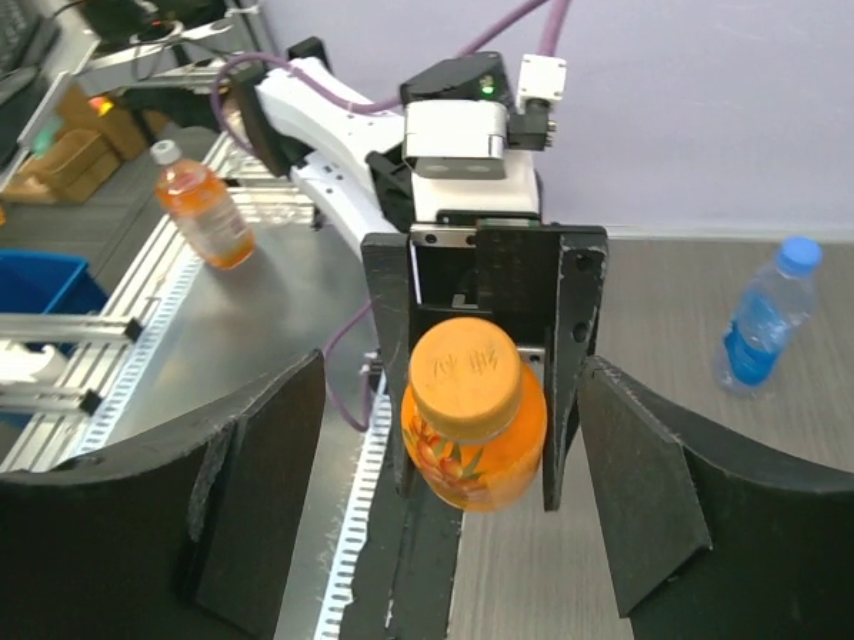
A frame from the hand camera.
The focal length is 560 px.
**Question:** If the camera had to dodge the blue cap at (797, 260), which way should it dodge, right or left?
A) right B) left
**Answer:** B

**Question:** To guard the blue cap at (797, 260) against a sideways collision with the squat orange bottle at (474, 403), on which side of the blue cap at (797, 260) should a bumper go, right or left?
A) left B) right
**Answer:** A

**Question:** Sweeping your gaze down the frame from its upper edge, which would you notice first, the blue cap at (797, 260) or the squat orange bottle at (474, 403)?
A) the squat orange bottle B) the blue cap
**Answer:** B

**Question:** Discarding the one that sits higher in the picture, which of the amber cap at (464, 362) or the blue cap at (797, 260) is kept?
A) the blue cap B) the amber cap
**Answer:** B

